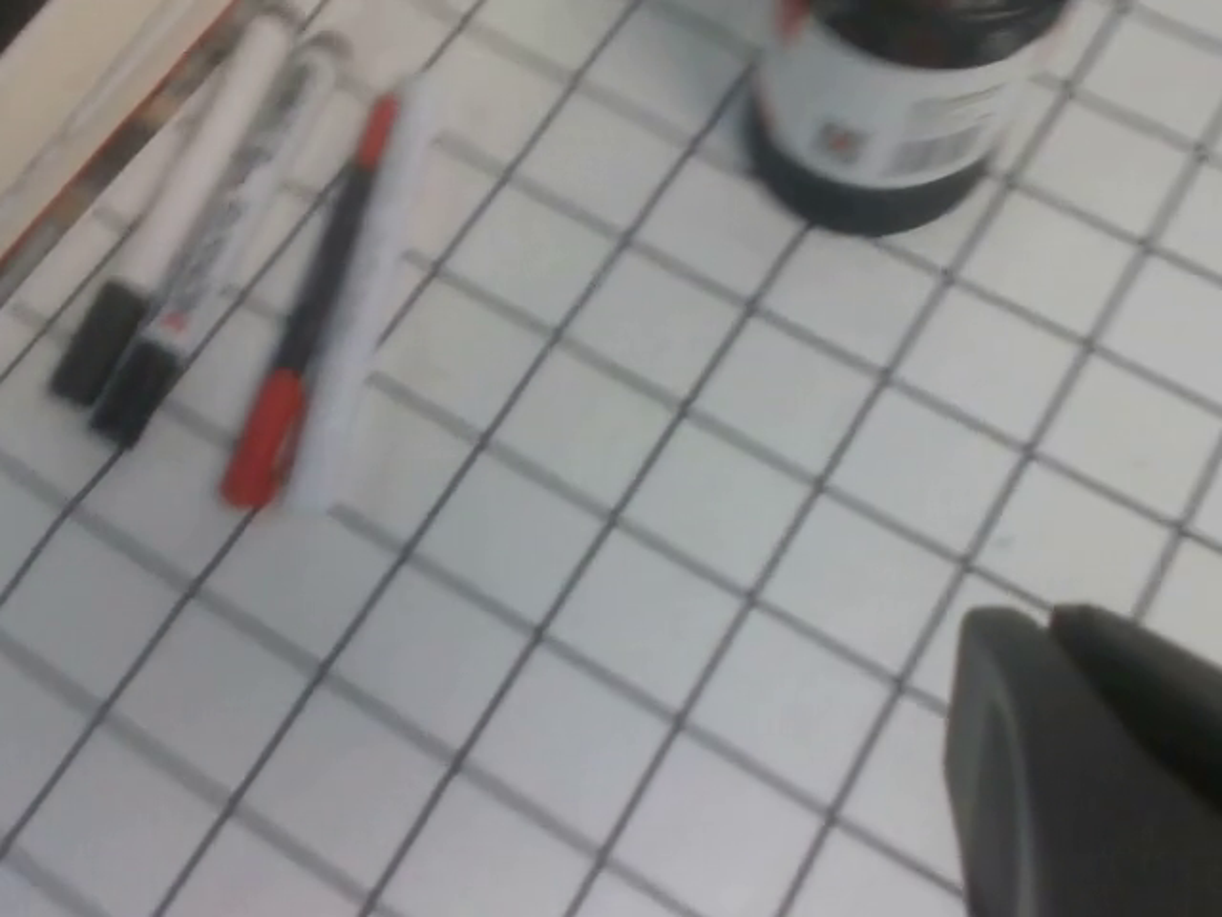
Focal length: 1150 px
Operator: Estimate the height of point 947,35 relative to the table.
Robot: 9.1 cm
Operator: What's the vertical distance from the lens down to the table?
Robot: 33.1 cm
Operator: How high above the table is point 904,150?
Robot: 4.4 cm
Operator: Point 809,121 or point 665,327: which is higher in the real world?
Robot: point 809,121
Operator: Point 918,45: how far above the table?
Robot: 8.8 cm
